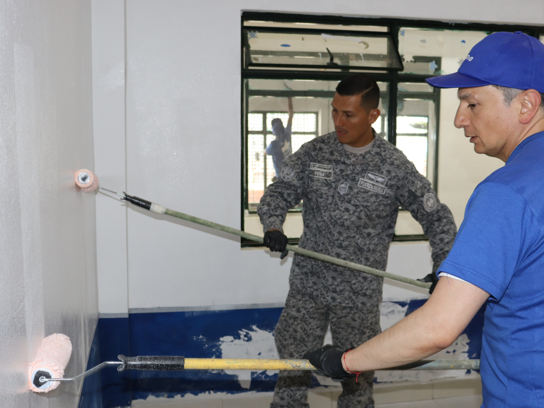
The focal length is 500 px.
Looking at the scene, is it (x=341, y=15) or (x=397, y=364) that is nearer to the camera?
(x=397, y=364)

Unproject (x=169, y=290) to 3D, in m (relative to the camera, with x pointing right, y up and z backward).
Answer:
(-0.56, -0.47, -2.70)

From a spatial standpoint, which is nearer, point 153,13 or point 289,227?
point 153,13

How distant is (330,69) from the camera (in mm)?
2859

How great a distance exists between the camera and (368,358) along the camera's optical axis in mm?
1079

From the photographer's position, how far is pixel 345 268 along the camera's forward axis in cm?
226

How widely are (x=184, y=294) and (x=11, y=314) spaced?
1824 millimetres

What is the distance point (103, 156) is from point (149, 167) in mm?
247

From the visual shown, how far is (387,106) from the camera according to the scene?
3.00 m

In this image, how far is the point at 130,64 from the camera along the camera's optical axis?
2551mm

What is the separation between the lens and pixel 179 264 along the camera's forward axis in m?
2.70

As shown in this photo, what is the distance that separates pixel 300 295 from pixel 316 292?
0.27 ft

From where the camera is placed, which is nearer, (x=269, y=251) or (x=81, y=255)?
(x=81, y=255)

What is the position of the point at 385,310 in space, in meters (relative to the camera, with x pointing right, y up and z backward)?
(0.67, -0.63, -2.94)

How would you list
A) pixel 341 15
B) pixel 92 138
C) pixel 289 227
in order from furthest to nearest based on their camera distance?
pixel 289 227
pixel 341 15
pixel 92 138

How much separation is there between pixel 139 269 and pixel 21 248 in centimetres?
170

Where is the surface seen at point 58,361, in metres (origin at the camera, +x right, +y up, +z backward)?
(-0.47, -0.35, -1.10)

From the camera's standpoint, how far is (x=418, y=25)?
294 centimetres

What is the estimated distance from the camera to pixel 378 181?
88.2 inches

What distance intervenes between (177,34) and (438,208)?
1569 mm

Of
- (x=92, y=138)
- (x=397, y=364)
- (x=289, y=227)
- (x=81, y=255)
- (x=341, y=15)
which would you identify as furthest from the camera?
(x=289, y=227)

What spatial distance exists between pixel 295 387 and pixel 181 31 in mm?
1861

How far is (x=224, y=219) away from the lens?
2.72 metres
